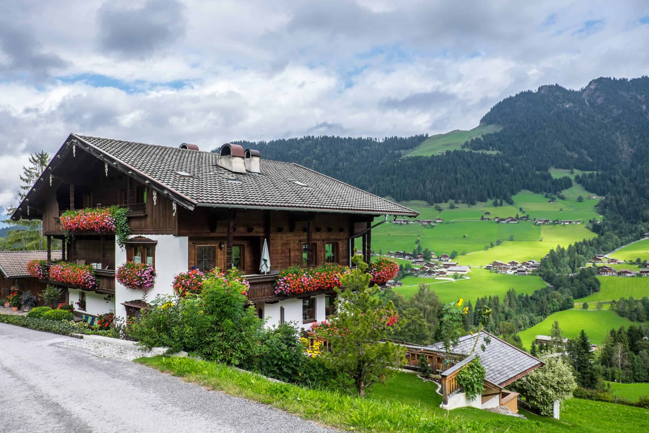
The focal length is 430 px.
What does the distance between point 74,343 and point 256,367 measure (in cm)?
736

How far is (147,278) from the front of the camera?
1582 cm

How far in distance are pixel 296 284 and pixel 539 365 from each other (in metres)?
11.9

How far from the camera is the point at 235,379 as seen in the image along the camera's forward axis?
8234 millimetres

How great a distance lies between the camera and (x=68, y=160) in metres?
19.6

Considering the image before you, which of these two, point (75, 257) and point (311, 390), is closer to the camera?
point (311, 390)

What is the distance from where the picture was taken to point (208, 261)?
1634cm

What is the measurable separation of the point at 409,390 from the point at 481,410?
2579mm

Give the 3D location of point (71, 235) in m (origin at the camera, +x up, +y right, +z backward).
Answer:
(-0.93, -12.72, -21.70)

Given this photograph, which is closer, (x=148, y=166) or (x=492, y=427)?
(x=492, y=427)

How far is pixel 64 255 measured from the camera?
988 inches

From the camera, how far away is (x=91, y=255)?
22062 mm

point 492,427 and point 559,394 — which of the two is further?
point 559,394

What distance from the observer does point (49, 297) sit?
22.6 meters

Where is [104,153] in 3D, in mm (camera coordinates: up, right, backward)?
(2402, -8368, -16453)

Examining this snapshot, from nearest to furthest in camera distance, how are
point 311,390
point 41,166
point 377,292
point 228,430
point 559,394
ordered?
point 228,430
point 311,390
point 377,292
point 559,394
point 41,166

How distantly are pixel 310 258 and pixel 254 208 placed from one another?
408 cm

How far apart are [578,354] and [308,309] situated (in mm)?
67885

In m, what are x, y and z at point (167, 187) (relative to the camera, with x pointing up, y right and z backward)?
(0.93, -5.07, -13.98)

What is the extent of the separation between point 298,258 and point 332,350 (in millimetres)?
9271

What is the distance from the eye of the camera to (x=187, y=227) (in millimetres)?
15414

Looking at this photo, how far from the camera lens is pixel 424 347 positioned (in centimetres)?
1816

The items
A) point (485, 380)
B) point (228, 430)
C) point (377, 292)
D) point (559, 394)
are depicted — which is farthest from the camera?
point (559, 394)
